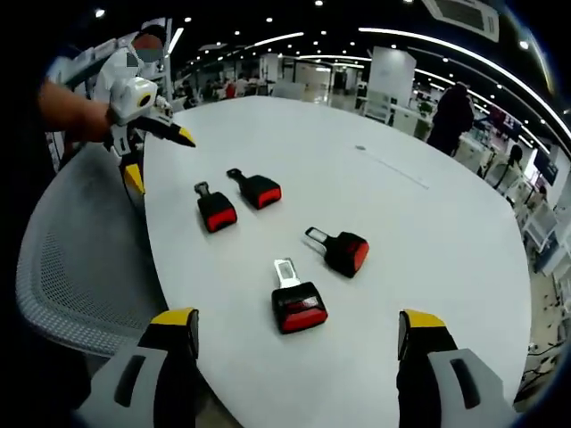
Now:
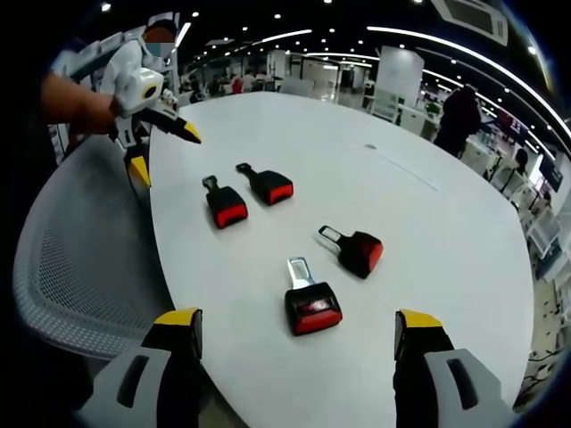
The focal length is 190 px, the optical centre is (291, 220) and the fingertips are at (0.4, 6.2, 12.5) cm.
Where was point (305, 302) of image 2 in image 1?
[291, 301]
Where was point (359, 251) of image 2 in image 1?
[345, 250]
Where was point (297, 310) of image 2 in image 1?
[283, 309]
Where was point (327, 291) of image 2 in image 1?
[312, 290]
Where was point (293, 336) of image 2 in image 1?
[280, 335]
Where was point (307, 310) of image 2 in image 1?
[293, 309]
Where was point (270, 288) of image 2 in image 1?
[259, 288]
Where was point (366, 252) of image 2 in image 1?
[351, 252]
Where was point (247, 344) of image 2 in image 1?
[238, 343]
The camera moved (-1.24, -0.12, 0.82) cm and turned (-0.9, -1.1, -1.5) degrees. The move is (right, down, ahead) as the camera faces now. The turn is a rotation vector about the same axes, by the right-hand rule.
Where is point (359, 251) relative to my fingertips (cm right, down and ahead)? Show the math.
Same point in image 1: (345, 250)
Lens distortion: too large to triangulate
Depth ≈ 21.7 cm
Right of the camera ≈ 8.2 cm
Down from the camera ≈ 3.6 cm
Offset = (right, down, depth) - fingertips = (8.2, 3.6, 21.7) - (0.4, 6.2, 12.5) = (7.8, -2.6, 9.2) cm
Would the fingertips close on that exact spot? no
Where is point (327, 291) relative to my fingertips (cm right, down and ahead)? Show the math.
Same point in image 1: (312, 290)
Lens distortion: too large to triangulate
Depth ≈ 18.1 cm
Right of the camera ≈ 3.7 cm
Down from the camera ≈ 7.1 cm
Offset = (right, down, depth) - fingertips = (3.7, 7.1, 18.1) - (0.4, 6.2, 12.5) = (3.3, 0.9, 5.6) cm
Would the fingertips close on that exact spot? no
